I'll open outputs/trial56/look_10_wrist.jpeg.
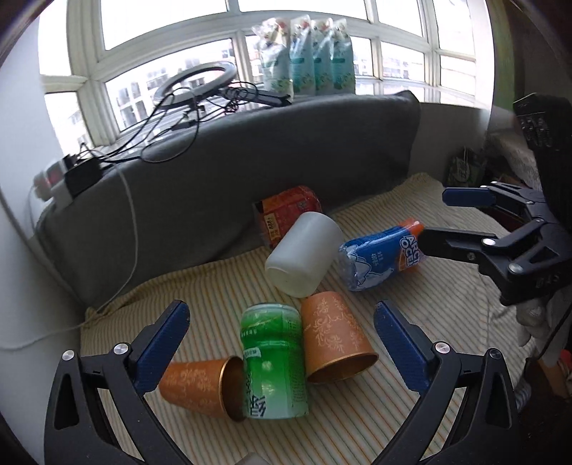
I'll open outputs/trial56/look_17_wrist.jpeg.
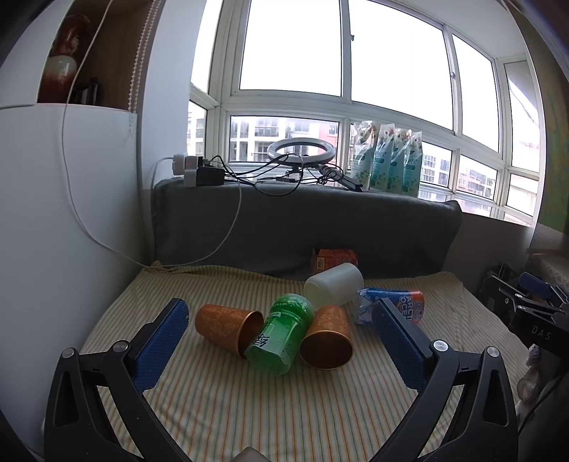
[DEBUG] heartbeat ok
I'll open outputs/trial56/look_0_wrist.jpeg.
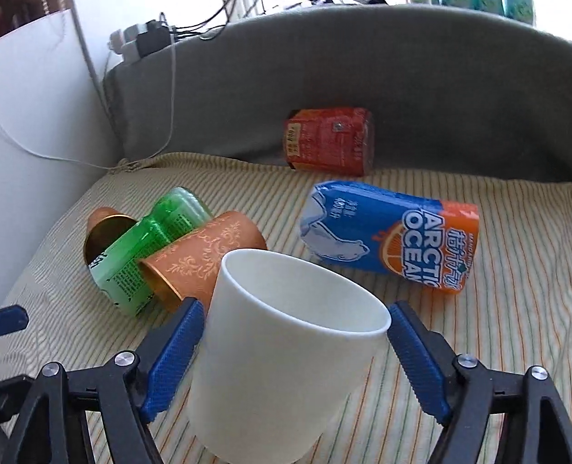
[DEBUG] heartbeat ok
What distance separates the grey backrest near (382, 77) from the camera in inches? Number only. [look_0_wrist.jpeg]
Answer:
10.8
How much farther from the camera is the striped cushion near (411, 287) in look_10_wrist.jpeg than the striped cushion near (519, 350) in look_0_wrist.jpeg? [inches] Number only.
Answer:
5.2
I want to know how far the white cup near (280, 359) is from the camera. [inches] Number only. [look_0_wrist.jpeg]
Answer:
3.1
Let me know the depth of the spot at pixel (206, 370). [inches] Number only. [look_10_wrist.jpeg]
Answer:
6.5
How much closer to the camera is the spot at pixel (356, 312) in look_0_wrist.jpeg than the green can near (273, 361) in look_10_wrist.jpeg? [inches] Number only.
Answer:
2.0
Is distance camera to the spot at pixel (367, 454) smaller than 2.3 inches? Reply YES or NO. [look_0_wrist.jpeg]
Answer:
NO
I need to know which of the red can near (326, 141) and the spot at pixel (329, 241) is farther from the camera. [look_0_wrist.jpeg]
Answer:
red can near (326, 141)
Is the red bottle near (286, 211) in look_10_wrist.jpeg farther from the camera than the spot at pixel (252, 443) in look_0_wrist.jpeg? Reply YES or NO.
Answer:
YES
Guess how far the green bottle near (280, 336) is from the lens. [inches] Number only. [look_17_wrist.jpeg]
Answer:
10.0
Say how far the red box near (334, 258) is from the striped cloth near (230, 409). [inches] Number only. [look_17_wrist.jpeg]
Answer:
13.7
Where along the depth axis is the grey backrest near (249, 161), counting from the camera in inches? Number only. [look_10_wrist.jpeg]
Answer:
12.3
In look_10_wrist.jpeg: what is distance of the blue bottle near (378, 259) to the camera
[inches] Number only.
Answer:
9.4
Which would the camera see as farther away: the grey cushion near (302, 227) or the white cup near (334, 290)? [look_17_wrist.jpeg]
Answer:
grey cushion
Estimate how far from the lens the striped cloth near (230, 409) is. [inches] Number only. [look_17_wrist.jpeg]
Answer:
7.6
